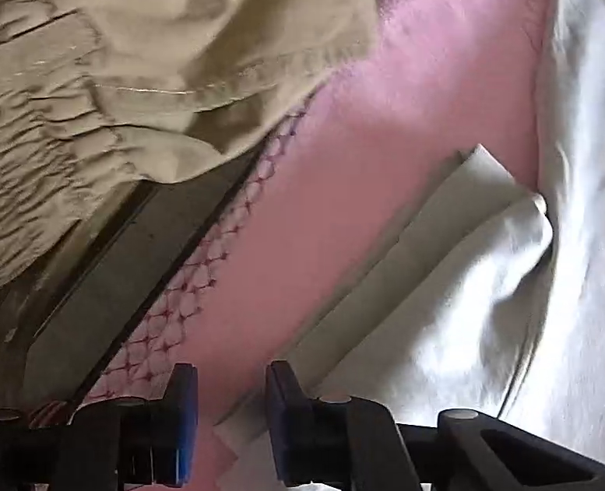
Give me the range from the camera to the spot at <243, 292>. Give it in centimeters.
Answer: The depth is 18.0 cm.
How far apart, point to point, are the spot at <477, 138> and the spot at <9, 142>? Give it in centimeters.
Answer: I get 19.3 cm.
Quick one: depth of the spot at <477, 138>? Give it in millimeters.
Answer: Approximately 244 mm.
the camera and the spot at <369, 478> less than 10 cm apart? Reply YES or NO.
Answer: YES.
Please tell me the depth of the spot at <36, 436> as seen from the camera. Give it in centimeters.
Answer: Depth: 8.5 cm.
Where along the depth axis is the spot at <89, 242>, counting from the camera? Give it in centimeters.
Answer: Looks like 16.3 cm.
